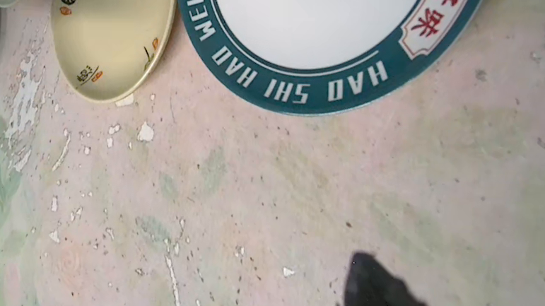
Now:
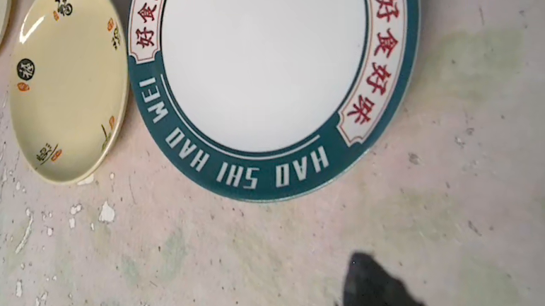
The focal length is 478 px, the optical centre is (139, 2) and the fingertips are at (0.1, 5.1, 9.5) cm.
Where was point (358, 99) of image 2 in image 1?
[425, 13]
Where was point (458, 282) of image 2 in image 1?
[520, 199]
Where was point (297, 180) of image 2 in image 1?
[352, 94]
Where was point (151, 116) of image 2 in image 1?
[198, 35]
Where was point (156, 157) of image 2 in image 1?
[200, 76]
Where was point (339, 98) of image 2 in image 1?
[403, 12]
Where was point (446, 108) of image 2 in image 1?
[523, 22]
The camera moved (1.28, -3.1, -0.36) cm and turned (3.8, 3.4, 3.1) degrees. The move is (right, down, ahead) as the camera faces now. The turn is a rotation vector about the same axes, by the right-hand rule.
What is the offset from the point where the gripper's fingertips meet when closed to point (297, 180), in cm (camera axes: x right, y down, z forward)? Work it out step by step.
In image 1: (352, 94)
Lens distortion: small, but non-square pixels can throw off triangulation
Depth by eye: about 23.9 cm
Right of the camera: about 7.9 cm
Down from the camera: about 8.3 cm
Offset = (right, down, depth) - fingertips = (7.9, 8.3, 23.9) - (0.1, 5.1, 9.5) = (7.8, 3.2, 14.4) cm
Between the fingers? no
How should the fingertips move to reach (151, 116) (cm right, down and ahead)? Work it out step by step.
In image 1: (198, 35)
Lens distortion: small, but non-square pixels can throw off triangulation
Depth by eye: about 31.1 cm
Right of the camera: about 0.8 cm
Down from the camera: about 6.9 cm
Offset = (right, down, depth) - fingertips = (0.8, 6.9, 31.1) - (0.1, 5.1, 9.5) = (0.7, 1.8, 21.6) cm
Between the fingers? no
